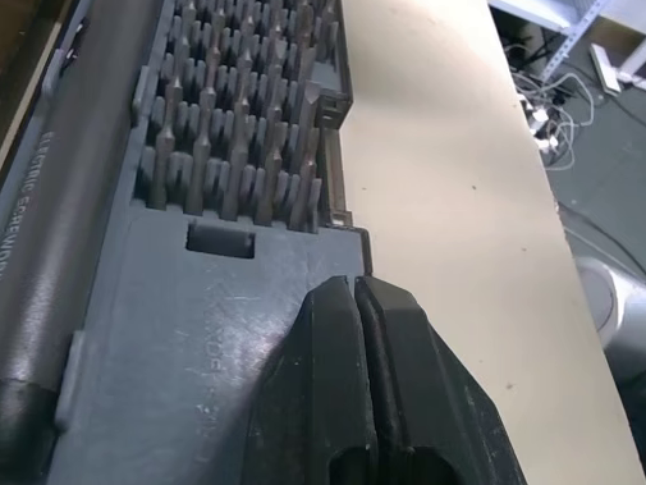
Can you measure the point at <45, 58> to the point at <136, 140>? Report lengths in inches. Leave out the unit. 1.8
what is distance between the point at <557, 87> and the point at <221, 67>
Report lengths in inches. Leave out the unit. 58.9
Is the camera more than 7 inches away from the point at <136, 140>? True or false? false
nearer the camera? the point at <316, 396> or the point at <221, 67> point at <316, 396>
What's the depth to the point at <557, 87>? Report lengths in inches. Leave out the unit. 55.4
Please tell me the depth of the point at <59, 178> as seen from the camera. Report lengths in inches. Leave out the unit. 3.5
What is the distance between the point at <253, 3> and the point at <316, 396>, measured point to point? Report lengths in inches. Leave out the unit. 4.7
